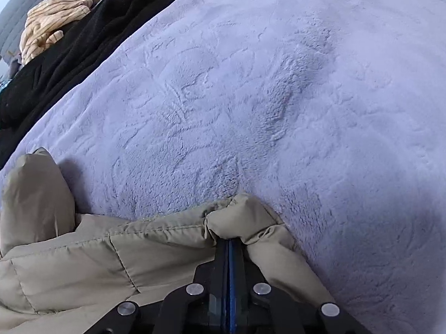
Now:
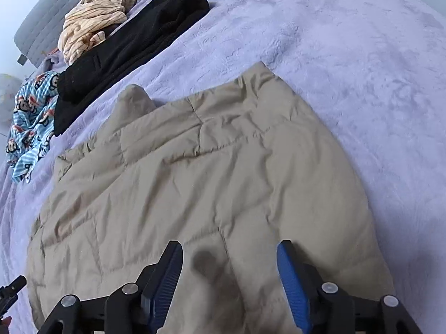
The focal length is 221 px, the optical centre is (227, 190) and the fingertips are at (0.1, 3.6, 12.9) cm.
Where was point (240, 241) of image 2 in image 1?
out of view
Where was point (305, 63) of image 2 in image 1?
[349, 127]
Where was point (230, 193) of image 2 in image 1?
out of view
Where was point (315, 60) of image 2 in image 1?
[371, 120]
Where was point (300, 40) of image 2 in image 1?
[335, 61]
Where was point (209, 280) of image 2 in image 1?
out of view
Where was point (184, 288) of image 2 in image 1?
out of view
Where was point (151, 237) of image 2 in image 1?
out of view
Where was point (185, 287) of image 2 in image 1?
out of view
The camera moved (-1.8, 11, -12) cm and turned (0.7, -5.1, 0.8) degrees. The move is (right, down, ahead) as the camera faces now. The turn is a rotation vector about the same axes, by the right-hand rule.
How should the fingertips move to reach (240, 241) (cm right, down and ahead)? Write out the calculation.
Same point in image 1: out of view, so can't triangulate
Depth by eye: about 14.3 cm
Right of the camera = (x - centre x) * depth / focal length = (240 - 227) * 14.3 / 221 = 0.8 cm
Down from the camera = (y - centre y) * depth / focal length = (241 - 190) * 14.3 / 221 = 3.3 cm
Offset = (right, down, depth) - fingertips = (0.8, 3.3, 14.3) - (0.1, 3.6, 12.9) = (0.7, -0.3, 1.4) cm
Would the fingertips close on that exact spot? maybe
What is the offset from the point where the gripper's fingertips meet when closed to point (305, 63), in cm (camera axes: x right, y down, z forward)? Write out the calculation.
Same point in image 1: (349, 127)
Lens distortion: significant, but it mostly cancels in the depth
With the camera's turn undone = (349, 127) rotated by (-0.7, 5.1, -0.8) degrees = (375, 125)
Disparity in x = 375 - 305 = 70 px
Pixels from centre = 375 - 227 = 148 px
Depth = (focal length * move right - pixels from centre * move ahead) / disparity = (221 * (-1.8) - 148 * (-12)) / 70 = (-397.8 - (-1776)) / 70 = 1378.2 / 70 = 19.7 cm
Right of the camera: about 8.3 cm
Down from the camera: about -13.5 cm
Offset = (right, down, depth) - fingertips = (8.3, -13.5, 19.7) - (0.1, 3.6, 12.9) = (8.2, -17.1, 6.8) cm
Would the fingertips close on that exact spot? no
